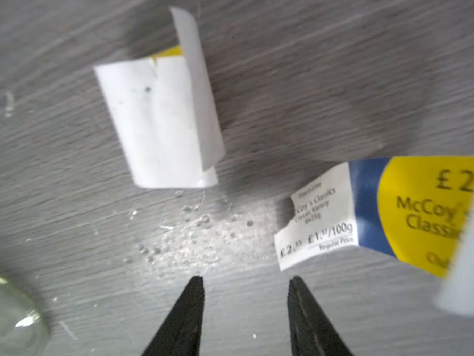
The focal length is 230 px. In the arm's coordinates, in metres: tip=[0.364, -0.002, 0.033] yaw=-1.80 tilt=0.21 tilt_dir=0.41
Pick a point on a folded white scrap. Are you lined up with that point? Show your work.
Folded white scrap: pixel (159, 117)
Where the gripper would land: (257, 247)
Gap right in the image ≈ -0.030 m
Gap up in the image ≈ 0.065 m
Image right, in the arm's axes = (cos(yaw), sin(yaw)) = (cos(-1.80), sin(-1.80)) = (-0.227, -0.974)
Image up, in the arm's axes = (-sin(yaw), cos(yaw)) = (0.974, -0.227)
Move = gap right · image right + gap up · image up = -0.030 · (-0.227, -0.974) + 0.065 · (0.974, -0.227) = (0.070, 0.014) m
Goal = tip + move = (0.364, -0.002) + (0.070, 0.014) = (0.434, 0.012) m
Distance to move = √(0.070² + 0.014²) = 0.071 m
Lined up (within 0.02 m)? 0.071 ≥ 0.02, so no
